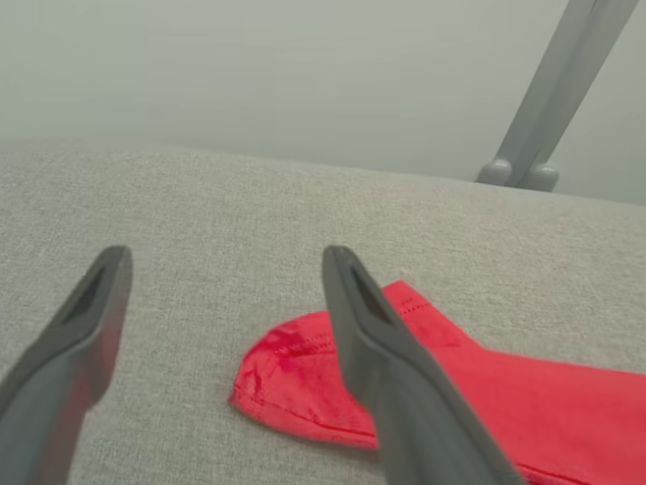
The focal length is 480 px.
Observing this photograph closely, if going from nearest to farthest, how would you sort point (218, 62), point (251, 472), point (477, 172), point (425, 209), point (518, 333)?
point (251, 472) → point (518, 333) → point (425, 209) → point (218, 62) → point (477, 172)

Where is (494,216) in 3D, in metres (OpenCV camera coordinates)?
(0.121, -0.019, 0.384)

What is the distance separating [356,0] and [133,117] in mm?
329

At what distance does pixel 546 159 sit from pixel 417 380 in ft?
2.42

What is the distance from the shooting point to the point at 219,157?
0.40 m

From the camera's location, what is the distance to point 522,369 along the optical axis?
0.758 ft

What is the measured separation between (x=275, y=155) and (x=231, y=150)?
65mm

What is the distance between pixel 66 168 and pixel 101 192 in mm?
50

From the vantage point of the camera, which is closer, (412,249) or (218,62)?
(412,249)

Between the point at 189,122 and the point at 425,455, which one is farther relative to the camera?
the point at 189,122

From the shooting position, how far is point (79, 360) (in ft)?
0.24

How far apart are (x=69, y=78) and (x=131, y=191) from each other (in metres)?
0.40

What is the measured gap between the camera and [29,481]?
5.5cm

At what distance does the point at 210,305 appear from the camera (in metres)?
0.25

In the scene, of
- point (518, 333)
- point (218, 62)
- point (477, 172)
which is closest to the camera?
point (518, 333)

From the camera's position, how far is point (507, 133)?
709 mm

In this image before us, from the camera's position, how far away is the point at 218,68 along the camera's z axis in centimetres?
61.2

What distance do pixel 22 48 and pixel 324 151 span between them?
0.44 m

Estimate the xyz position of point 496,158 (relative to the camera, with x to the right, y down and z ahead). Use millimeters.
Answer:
(234, -117, 732)

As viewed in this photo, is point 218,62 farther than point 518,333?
Yes

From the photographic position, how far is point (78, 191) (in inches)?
12.36

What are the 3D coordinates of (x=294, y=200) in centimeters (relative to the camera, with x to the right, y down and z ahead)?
(-2.1, -3.1, 35.1)

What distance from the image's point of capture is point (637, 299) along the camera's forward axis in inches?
13.09
